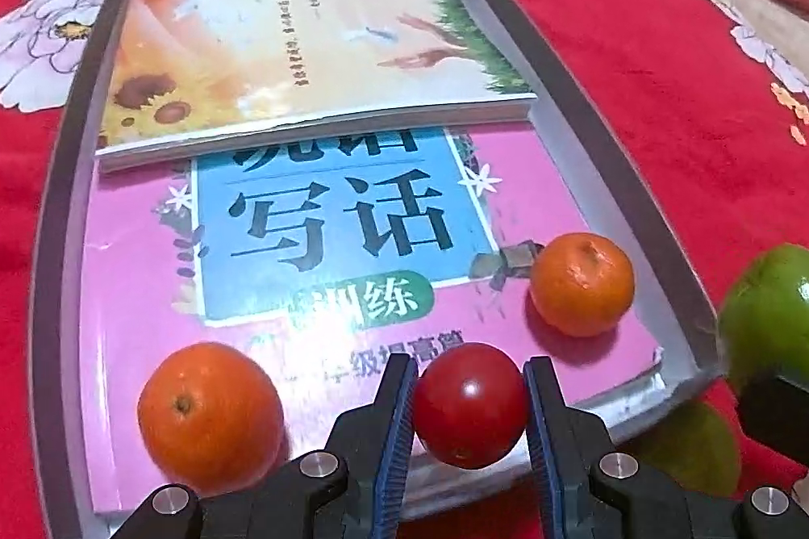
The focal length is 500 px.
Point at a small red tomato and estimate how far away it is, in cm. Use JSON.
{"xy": [469, 404], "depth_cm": 10.2}
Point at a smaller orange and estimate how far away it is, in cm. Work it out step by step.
Location: (582, 285)
Opposite edges: (550, 326), (613, 242)
Size in pixels = √((613 − 550)² + (326 − 242)²) = 105 px
Physical size ≈ 3.7 cm
Depth = focal length × physical size ÷ size in pixels = 500 × 3.7 ÷ 105 = 17.6 cm
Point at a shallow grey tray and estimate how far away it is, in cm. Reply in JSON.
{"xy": [50, 206], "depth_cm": 12.1}
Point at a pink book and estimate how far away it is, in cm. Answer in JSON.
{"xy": [356, 254], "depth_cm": 17.6}
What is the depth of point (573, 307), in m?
0.17
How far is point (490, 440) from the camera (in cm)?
10.1
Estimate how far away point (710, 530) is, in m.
0.06
